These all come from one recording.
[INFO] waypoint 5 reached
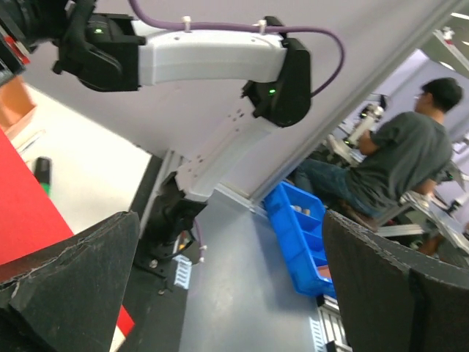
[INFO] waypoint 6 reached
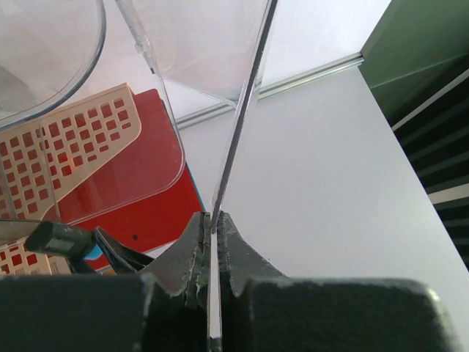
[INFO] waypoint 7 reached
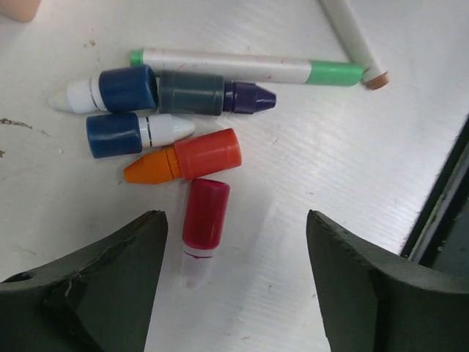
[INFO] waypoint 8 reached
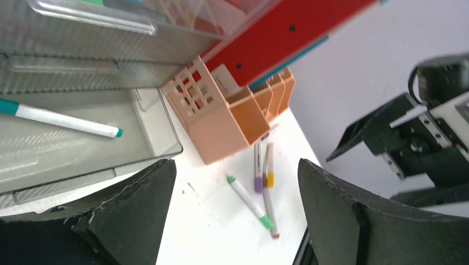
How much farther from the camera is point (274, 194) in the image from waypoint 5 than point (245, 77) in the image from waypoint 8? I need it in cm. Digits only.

64.3

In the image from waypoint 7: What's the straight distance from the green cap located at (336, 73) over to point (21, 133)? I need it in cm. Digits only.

16.7

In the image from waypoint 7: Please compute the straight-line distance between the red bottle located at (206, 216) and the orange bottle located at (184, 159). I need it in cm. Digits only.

3.0

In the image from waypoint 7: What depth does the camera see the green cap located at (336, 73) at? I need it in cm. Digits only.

17.3

